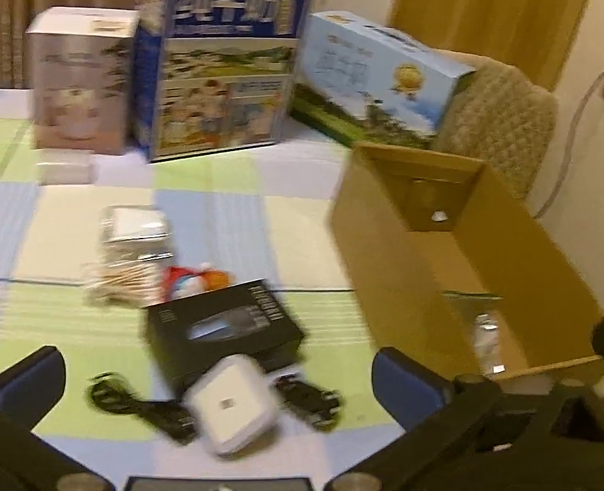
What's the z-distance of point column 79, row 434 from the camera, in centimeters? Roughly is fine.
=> Approximately 32 cm.
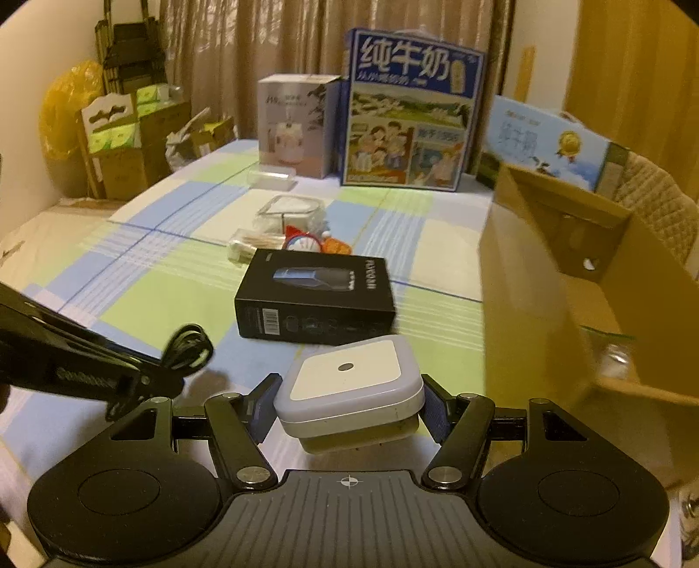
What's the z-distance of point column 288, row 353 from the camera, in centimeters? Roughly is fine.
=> Approximately 26 cm.
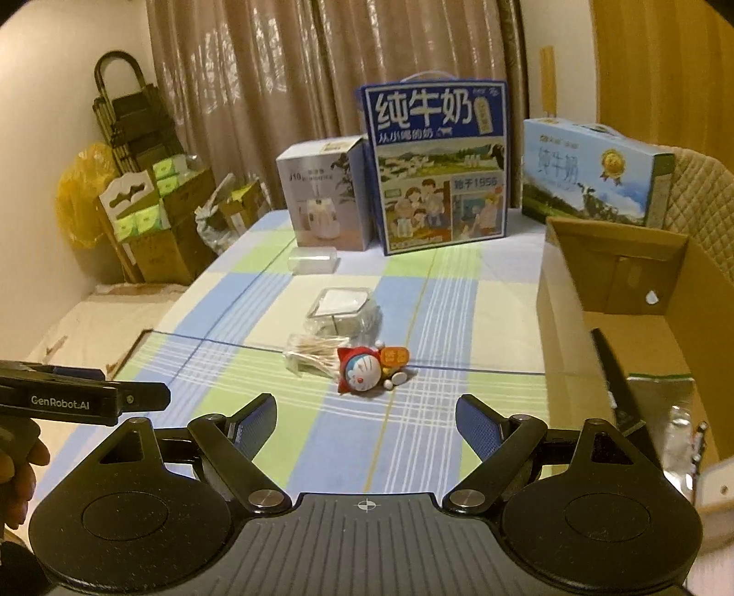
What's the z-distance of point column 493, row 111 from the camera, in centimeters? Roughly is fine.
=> Approximately 42 cm.
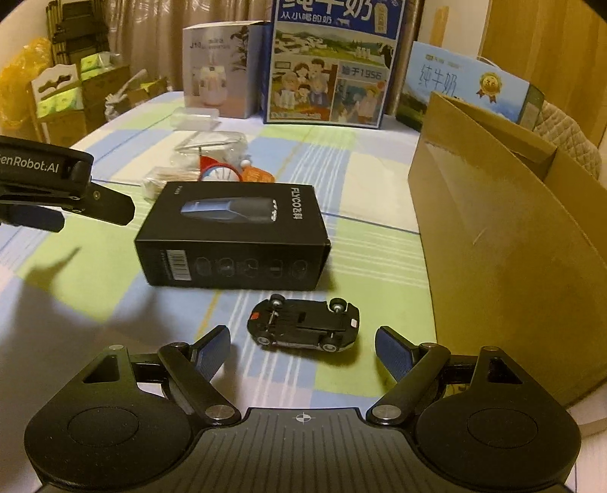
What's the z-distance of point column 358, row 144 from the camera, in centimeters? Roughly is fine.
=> Approximately 41 cm.
